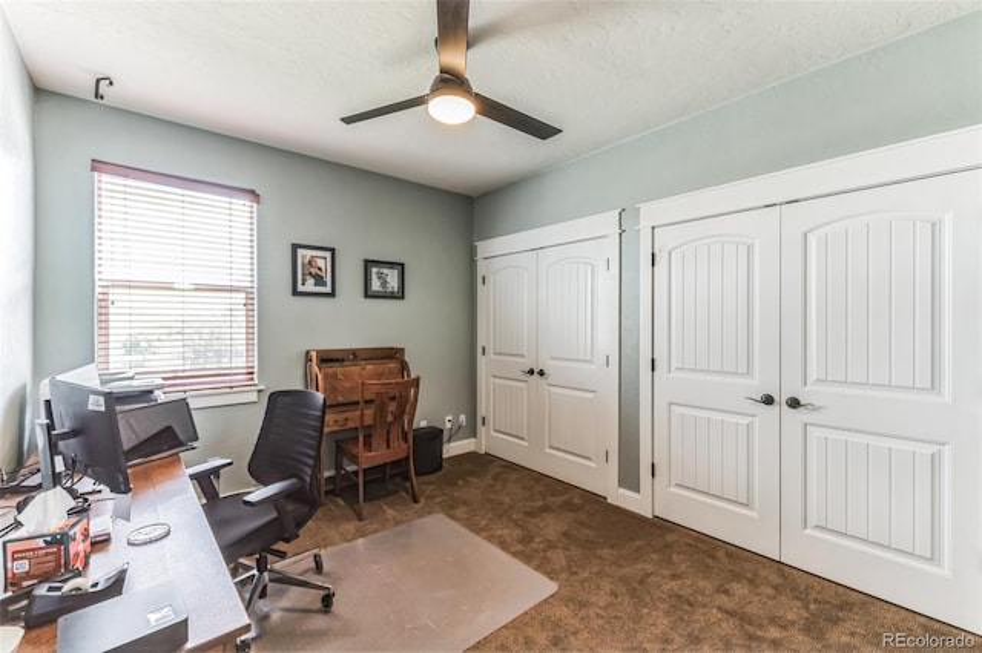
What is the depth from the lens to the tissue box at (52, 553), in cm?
100.9
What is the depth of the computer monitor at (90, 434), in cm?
139.7
